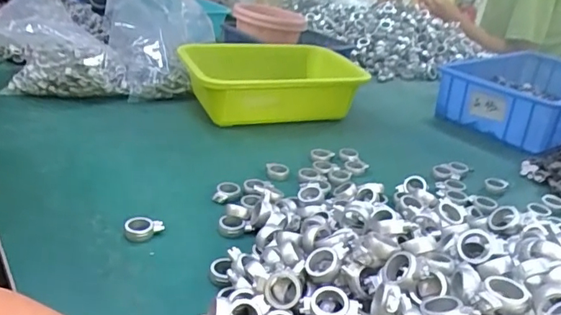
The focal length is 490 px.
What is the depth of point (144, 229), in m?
0.440
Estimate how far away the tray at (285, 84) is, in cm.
76.3
